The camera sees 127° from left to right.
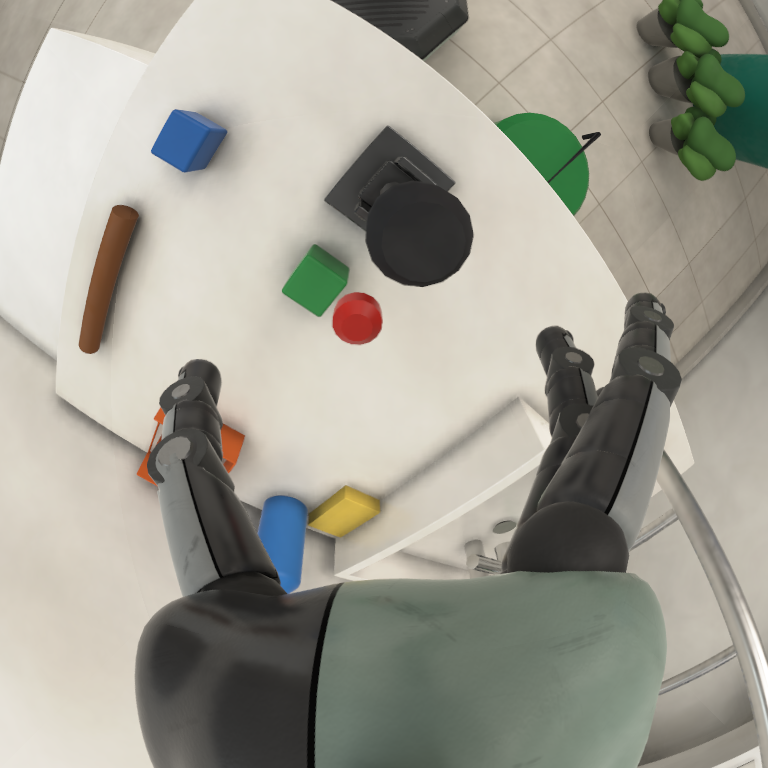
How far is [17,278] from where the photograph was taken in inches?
14.90

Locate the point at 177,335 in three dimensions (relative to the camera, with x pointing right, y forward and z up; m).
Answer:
(-0.276, 0.405, 0.065)

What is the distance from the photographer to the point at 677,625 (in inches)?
37.40

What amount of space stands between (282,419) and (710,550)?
702 millimetres

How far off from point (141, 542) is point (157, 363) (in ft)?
1.022

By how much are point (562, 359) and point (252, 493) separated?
635 mm

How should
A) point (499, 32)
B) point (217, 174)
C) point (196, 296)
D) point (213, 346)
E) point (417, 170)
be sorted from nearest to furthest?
1. point (417, 170)
2. point (217, 174)
3. point (196, 296)
4. point (213, 346)
5. point (499, 32)

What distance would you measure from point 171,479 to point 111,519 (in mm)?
576

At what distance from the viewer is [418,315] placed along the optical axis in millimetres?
408

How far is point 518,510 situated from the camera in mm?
666

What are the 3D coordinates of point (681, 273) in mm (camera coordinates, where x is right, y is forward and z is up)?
(1549, 1276, 575)

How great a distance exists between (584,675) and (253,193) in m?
0.400

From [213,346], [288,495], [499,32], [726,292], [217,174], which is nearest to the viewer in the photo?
[217,174]

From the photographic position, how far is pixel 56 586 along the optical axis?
0.287 m

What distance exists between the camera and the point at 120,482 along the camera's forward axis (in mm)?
484

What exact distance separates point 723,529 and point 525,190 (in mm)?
1915

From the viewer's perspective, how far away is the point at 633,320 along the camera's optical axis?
8.6cm

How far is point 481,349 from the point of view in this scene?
0.440 metres

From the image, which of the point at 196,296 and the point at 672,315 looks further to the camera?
the point at 672,315

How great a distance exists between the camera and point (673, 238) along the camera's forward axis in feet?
3.835

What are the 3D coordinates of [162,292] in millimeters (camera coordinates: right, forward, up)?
(-280, 367, 116)

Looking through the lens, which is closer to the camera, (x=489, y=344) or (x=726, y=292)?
(x=489, y=344)

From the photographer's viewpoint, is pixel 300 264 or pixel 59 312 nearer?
pixel 300 264
